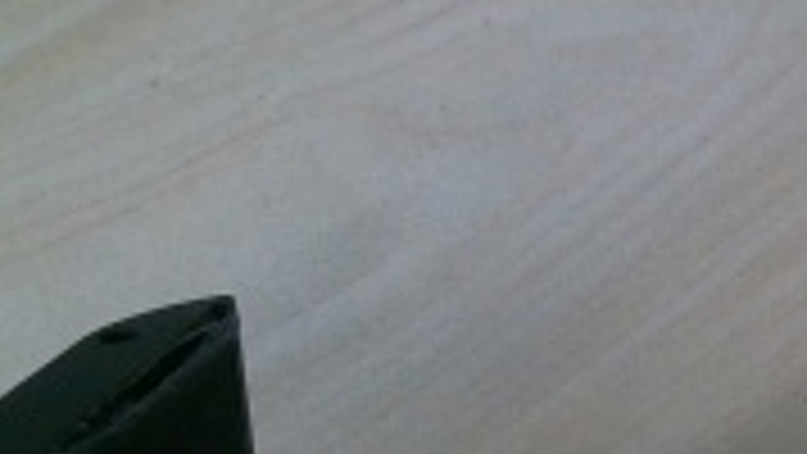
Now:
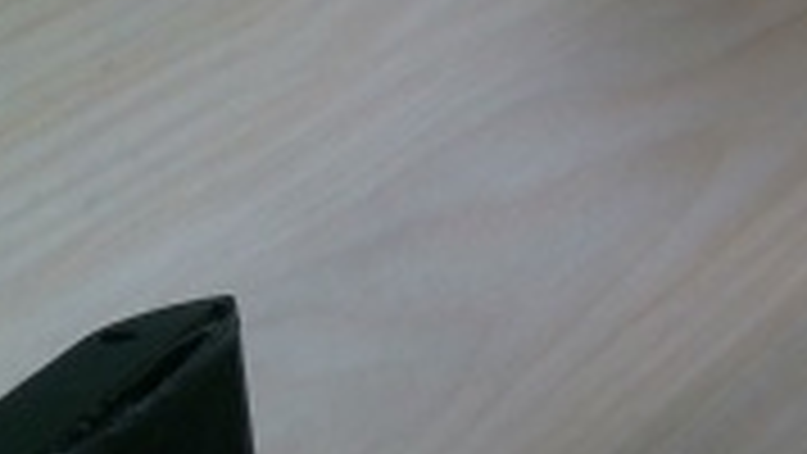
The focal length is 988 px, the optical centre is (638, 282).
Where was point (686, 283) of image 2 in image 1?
out of view
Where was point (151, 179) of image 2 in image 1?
out of view
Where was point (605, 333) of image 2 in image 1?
out of view
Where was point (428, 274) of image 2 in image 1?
out of view
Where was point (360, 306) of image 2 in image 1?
out of view
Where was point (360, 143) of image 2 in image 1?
out of view
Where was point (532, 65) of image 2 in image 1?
out of view
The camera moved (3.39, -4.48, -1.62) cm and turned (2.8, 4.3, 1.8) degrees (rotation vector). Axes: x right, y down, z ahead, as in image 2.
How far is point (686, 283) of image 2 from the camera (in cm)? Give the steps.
Same point in image 1: out of view, so can't triangulate
Depth by eye ≈ 18.0 cm
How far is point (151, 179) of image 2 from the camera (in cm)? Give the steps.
Same point in image 1: out of view, so can't triangulate
Depth by eye ≈ 17.8 cm
